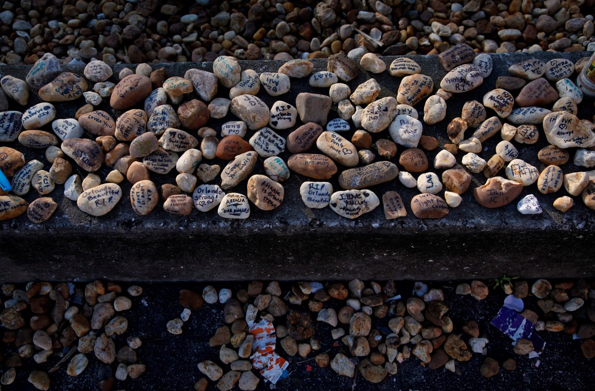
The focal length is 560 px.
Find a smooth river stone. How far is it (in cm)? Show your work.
Location: (368, 175)
Edge pixels: (338, 182), (398, 168)
Apparent size = √((398 - 338)² + (182 - 168)²) = 62 px
Real size ≈ 7.9 cm
Distance from the camera = focal length · real size / apparent size = 560 · 7.9 / 62 = 71.4 cm
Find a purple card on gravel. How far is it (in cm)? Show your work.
Location: (517, 327)
Edge pixels: (497, 314), (545, 345)
Apparent size = √((545 - 497)² + (345 - 314)²) = 57 px
Real size ≈ 8.2 cm
Distance from the camera = focal length · real size / apparent size = 560 · 8.2 / 57 = 80.6 cm
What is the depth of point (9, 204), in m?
0.713
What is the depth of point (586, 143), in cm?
74.8
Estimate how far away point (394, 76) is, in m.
0.820
